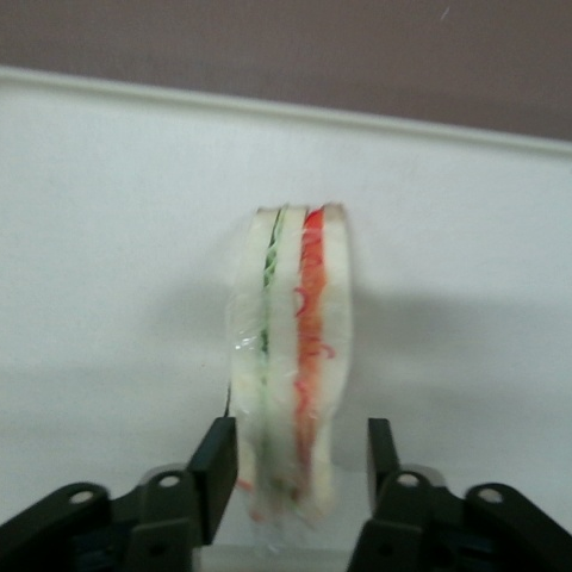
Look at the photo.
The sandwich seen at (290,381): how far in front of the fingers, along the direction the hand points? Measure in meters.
Approx. 0.035 meters.
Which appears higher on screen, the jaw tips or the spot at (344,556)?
The jaw tips.
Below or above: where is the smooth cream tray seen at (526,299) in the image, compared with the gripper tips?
Above.
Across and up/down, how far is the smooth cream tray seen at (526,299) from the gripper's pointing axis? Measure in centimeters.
Right: 11.7 centimeters, up: 3.2 centimeters.
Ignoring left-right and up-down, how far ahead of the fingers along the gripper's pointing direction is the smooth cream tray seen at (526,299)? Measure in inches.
Approx. 3.9 inches.
